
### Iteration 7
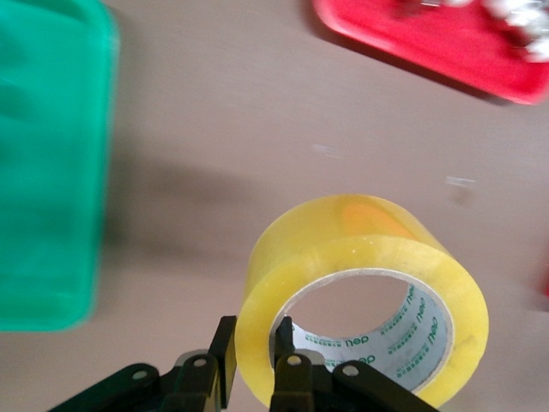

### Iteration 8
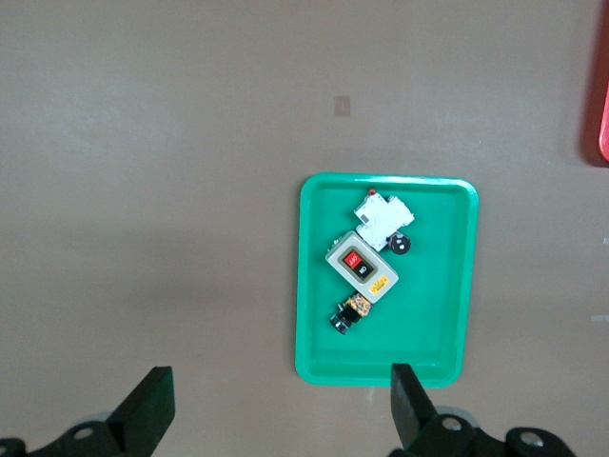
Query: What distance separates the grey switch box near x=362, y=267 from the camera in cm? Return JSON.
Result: {"result_cm": 52.7}
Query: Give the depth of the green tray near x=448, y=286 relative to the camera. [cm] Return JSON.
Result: {"result_cm": 58.3}
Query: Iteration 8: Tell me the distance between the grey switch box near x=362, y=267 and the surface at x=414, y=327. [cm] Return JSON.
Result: {"result_cm": 15.5}
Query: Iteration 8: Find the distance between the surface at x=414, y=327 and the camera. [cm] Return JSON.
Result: {"result_cm": 59.4}
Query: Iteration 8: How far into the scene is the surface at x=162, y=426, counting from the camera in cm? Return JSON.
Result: {"result_cm": 13.9}
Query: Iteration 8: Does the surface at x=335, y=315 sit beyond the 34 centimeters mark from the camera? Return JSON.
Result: {"result": true}
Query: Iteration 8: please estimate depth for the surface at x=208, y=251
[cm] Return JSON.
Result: {"result_cm": 57.7}
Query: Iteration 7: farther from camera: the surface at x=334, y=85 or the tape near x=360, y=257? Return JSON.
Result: {"result": "surface at x=334, y=85"}
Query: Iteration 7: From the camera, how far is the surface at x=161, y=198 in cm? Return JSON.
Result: {"result_cm": 36.5}
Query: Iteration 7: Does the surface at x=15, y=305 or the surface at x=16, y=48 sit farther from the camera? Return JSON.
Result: {"result": "surface at x=15, y=305"}
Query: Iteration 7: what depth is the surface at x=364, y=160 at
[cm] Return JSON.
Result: {"result_cm": 41.9}
